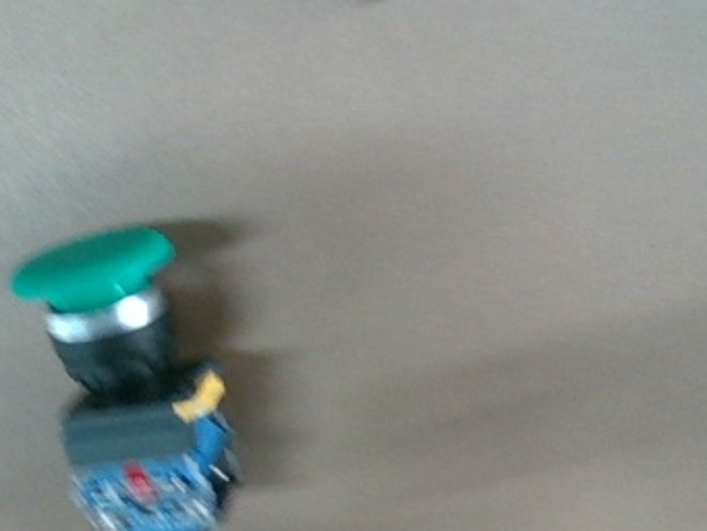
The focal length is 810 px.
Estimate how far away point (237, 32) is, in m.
0.186
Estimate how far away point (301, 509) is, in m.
0.234
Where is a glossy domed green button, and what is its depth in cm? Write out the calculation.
Location: (79, 276)
Edges: (17, 295), (173, 250)
Size in the image = √((173 - 17)² + (295 - 250)²) = 162 px
Actual size ≈ 3.8 cm
Depth = focal length · actual size / size in the image = 810 · 3.8 / 162 = 19.0 cm
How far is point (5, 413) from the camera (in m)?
0.236
